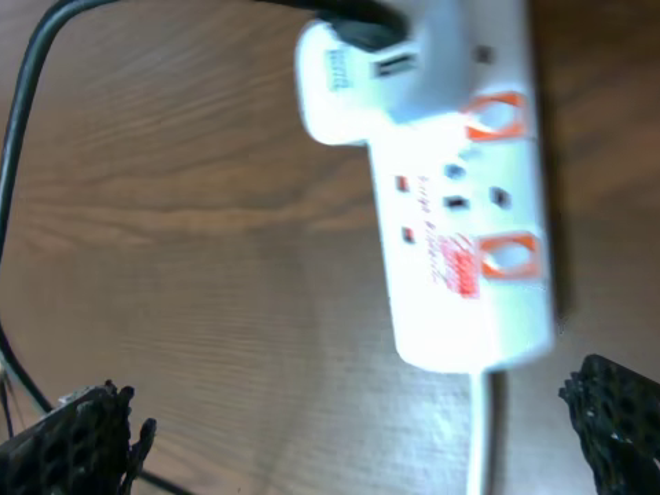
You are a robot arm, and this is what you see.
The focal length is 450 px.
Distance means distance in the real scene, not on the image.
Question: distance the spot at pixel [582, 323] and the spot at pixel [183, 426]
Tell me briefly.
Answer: Around 28.9 centimeters, point to point.

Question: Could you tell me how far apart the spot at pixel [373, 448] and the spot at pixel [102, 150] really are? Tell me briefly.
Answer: I'd say 29.5 centimeters.

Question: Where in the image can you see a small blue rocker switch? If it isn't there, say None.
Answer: None

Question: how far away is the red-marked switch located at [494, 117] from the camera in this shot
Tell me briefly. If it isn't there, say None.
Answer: That's 17.0 centimeters.

